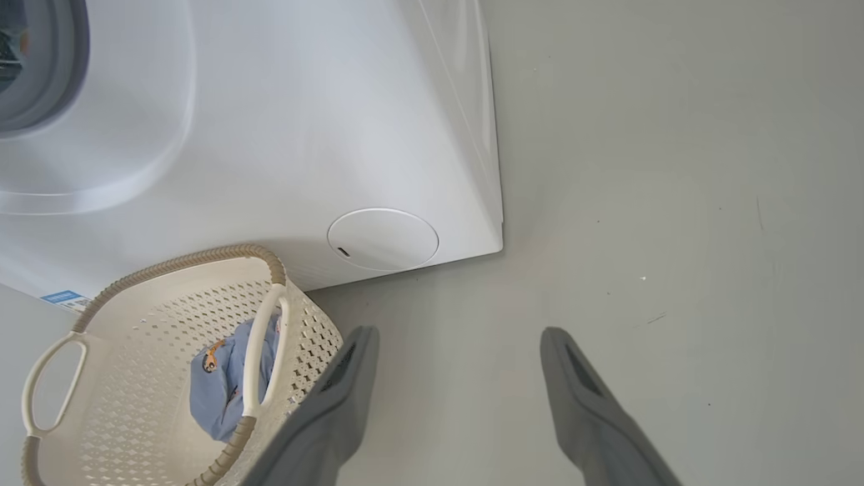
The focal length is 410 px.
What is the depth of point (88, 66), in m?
0.253
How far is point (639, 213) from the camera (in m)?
0.401
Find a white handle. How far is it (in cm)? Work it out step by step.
Location: (74, 337)
Edge pixels: (29, 435), (72, 332)
Apparent span = sqrt((72 - 29)^2 + (435 - 332)^2) = 112 px
Actual span ≈ 10.3 cm
Depth = focal length * actual span / apparent span = 410 * 10.3 / 112 = 37.7 cm
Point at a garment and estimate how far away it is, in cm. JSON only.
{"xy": [215, 399], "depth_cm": 45.4}
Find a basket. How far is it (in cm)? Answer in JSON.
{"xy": [126, 456], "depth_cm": 42.6}
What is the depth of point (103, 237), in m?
0.382
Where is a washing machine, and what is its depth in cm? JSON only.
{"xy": [167, 114], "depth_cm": 27.7}
